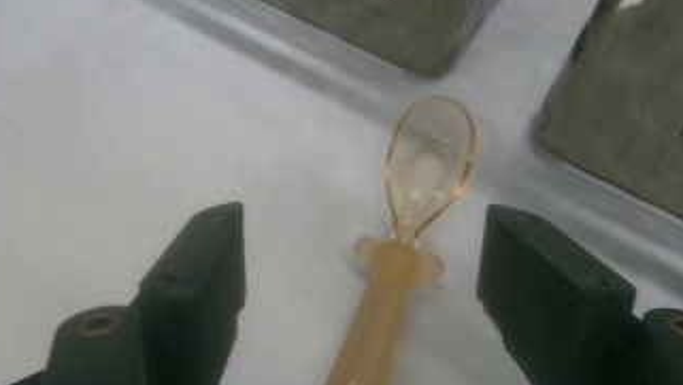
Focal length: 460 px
The image puts point (101, 349) at a depth of 57 mm.
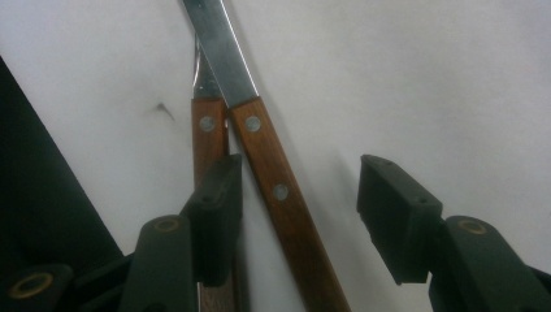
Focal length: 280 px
The image puts point (358, 278) at a depth of 120 mm.
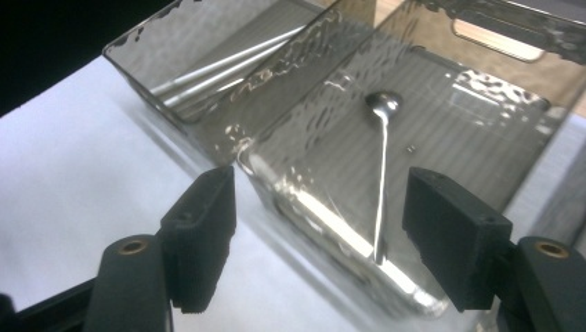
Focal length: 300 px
The image puts point (339, 152) at a depth of 289 mm.
